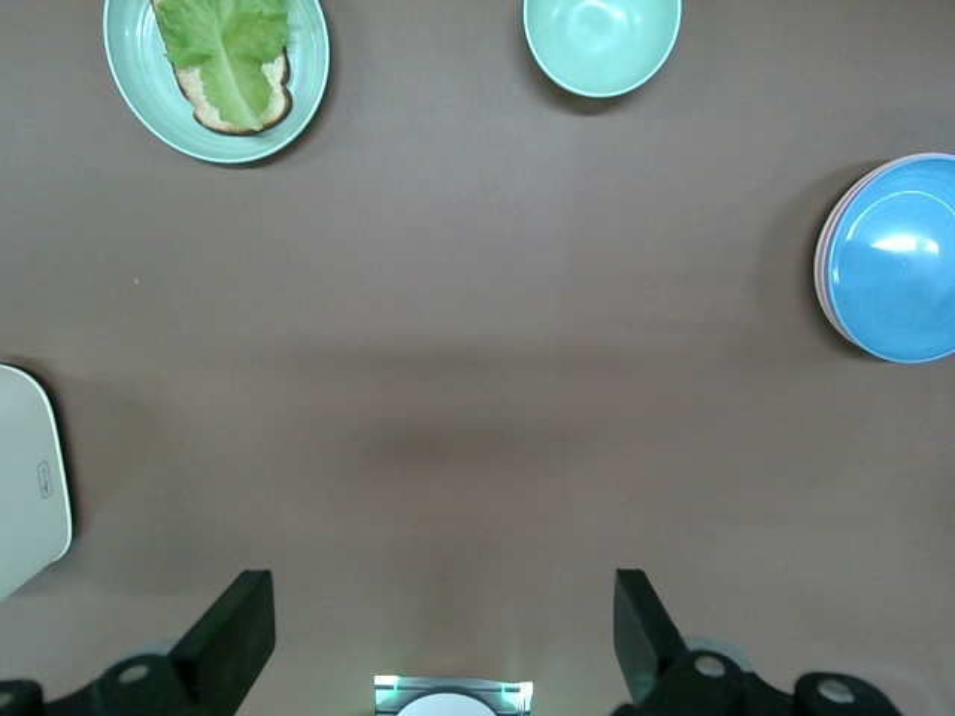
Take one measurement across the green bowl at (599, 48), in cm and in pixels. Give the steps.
True size ≈ 12.3 cm
Edge pixels: (530, 49), (672, 49)
Size in the image = 672 - 530 = 142 px
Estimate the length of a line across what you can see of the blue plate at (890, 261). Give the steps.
True size ≈ 19.3 cm
Edge pixels: (889, 164), (889, 360)
Size in the image = 360 - 164 = 196 px
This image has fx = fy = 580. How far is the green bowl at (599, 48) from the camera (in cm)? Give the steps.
Depth = focal length × true size / size in the image = 580 × 12.3 / 142 = 50.2 cm
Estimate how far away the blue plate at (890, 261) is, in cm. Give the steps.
Depth = focal length × true size / size in the image = 580 × 19.3 / 196 = 57.1 cm
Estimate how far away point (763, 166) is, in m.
0.568
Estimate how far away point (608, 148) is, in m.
0.562
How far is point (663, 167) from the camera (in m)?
0.567
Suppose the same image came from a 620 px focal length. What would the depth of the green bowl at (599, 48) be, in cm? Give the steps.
Depth = focal length × true size / size in the image = 620 × 12.3 / 142 = 53.7 cm
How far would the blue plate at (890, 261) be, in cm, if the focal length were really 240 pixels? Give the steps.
Depth = focal length × true size / size in the image = 240 × 19.3 / 196 = 23.6 cm
